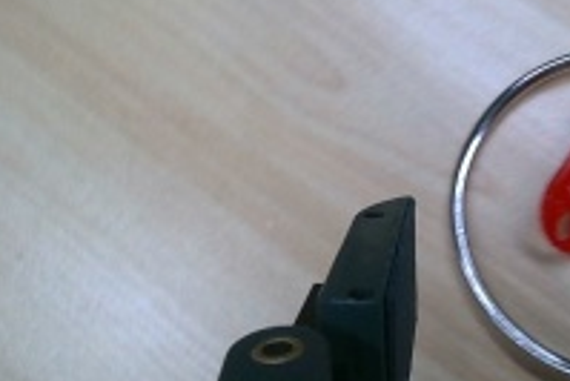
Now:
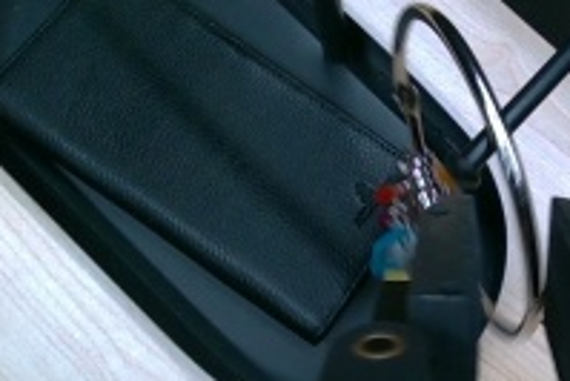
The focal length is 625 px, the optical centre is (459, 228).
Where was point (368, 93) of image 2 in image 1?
out of view
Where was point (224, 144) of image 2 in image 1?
out of view
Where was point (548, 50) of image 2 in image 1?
out of view
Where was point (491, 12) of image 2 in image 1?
out of view
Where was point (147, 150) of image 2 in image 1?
out of view
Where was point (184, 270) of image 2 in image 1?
out of view
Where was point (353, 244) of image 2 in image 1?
out of view
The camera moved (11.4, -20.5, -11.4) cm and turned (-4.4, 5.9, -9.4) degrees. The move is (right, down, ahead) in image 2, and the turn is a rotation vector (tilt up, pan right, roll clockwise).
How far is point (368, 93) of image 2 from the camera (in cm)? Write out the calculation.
Same point in image 1: out of view, so can't triangulate
Depth by eye ≈ 31.2 cm
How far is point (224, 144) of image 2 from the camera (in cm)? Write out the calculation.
Same point in image 1: out of view, so can't triangulate
Depth by eye ≈ 30.1 cm
